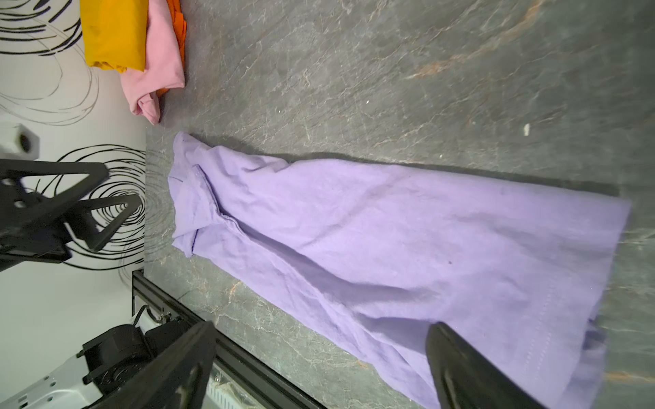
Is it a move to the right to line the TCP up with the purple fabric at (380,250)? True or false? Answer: true
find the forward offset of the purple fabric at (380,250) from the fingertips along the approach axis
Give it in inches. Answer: 5.2 inches
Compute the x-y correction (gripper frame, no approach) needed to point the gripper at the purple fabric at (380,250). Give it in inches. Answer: 2.4 inches to the right / 2.3 inches down
